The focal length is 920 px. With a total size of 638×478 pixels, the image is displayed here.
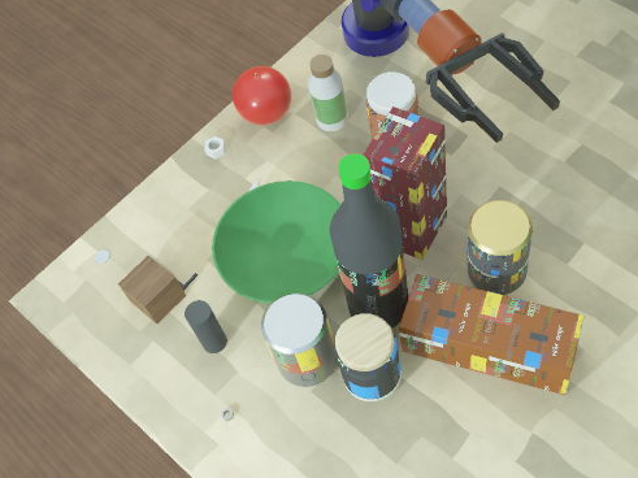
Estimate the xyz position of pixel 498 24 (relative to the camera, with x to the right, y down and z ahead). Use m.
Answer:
(0.264, -0.316, 1.335)

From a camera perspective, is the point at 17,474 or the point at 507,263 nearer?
the point at 507,263

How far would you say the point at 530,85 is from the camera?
3.761ft

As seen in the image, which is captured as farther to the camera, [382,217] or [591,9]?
[591,9]

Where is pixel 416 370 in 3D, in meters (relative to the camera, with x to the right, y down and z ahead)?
(0.116, 0.156, 1.086)

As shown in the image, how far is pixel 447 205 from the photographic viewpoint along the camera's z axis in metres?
1.193

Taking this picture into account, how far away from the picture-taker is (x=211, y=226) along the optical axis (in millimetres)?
1226

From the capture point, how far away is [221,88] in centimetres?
226.2

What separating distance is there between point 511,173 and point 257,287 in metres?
0.366

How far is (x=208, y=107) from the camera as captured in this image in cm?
223.9

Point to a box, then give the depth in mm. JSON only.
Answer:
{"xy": [411, 176], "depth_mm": 995}

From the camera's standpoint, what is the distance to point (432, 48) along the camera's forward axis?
46.08 inches

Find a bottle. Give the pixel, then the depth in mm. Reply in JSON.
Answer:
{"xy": [368, 246], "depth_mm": 948}

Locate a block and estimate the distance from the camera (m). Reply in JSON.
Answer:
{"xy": [152, 289], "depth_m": 1.131}

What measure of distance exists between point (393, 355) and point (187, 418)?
10.50 inches

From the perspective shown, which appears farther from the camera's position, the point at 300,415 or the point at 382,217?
the point at 300,415

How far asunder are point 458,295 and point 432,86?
272 mm

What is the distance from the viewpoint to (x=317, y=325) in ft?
3.317

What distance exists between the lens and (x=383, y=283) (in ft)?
3.325

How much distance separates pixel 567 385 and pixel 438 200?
0.877 feet
